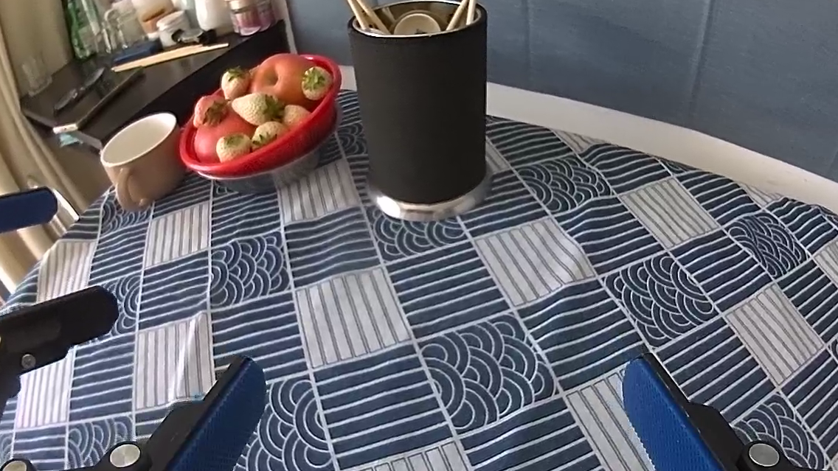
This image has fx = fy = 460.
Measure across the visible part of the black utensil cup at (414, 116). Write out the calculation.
Physical size ~ 9.7 cm
Edges: (362, 122), (485, 109)
Size in the image = sqrt((485 - 362)**2 + (122 - 109)**2) = 124 px
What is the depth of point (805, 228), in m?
0.34
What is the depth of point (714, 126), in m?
0.44
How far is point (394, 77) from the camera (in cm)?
30.5
